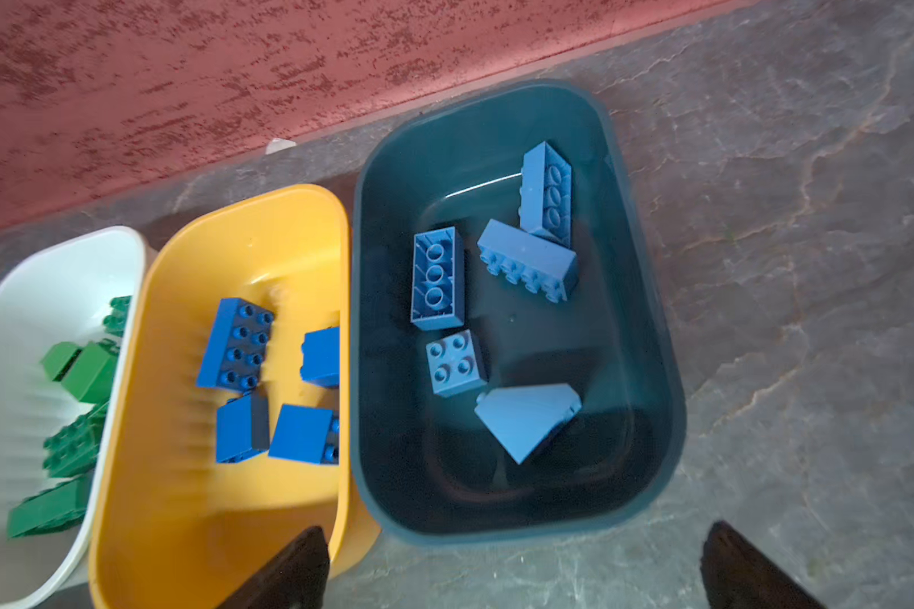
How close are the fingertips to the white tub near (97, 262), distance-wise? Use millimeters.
Something like 424 mm.
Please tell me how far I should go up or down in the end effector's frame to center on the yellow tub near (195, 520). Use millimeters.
Move 139 mm down.
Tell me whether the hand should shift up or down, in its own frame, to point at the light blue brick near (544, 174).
Move the gripper up.
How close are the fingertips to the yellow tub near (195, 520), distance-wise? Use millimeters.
Something like 281 mm.
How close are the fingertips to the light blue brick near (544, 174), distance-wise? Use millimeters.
Something like 223 mm.
